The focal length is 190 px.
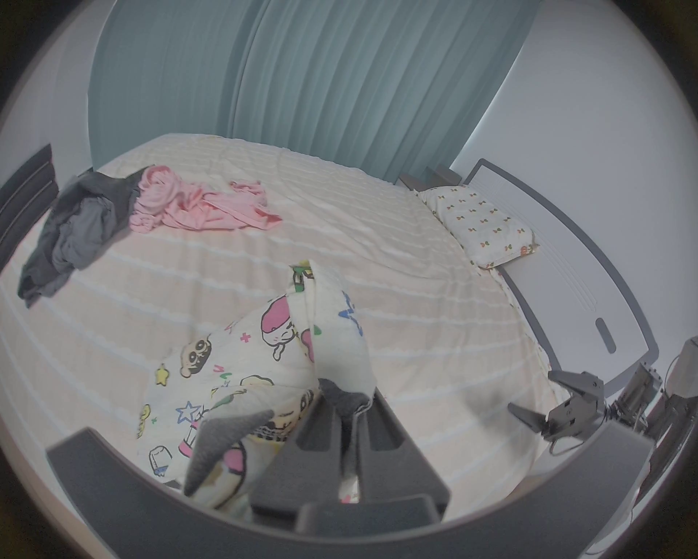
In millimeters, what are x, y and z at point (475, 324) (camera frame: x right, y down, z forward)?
(353, 124, 454)

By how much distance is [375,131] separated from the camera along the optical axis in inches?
42.77

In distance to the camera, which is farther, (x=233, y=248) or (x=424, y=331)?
(x=424, y=331)

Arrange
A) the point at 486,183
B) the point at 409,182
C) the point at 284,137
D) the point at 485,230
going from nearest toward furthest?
the point at 485,230
the point at 486,183
the point at 284,137
the point at 409,182

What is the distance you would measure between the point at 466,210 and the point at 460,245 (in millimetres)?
266

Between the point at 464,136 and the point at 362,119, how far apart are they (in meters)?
0.837

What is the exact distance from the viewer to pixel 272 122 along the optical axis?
96.7cm

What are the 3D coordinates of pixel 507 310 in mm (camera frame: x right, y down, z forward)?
(641, 125, 610)

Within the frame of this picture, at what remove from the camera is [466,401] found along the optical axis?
289 millimetres

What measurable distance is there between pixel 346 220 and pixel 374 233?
0.093m

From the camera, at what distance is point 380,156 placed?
124.4cm

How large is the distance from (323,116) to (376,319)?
1324 mm

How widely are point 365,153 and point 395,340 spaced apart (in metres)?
1.345

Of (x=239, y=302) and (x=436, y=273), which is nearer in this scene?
(x=239, y=302)

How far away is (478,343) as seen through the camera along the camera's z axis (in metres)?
0.410

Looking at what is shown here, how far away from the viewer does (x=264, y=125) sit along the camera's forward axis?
3.189ft

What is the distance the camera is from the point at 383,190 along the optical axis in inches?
36.67

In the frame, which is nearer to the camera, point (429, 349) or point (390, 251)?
point (429, 349)

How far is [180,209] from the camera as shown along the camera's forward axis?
300 millimetres

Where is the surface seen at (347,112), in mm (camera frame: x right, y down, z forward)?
(-7, -1085, 980)

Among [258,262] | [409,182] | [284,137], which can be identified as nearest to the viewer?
[258,262]

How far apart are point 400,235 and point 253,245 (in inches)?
18.33

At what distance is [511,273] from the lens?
79.1cm
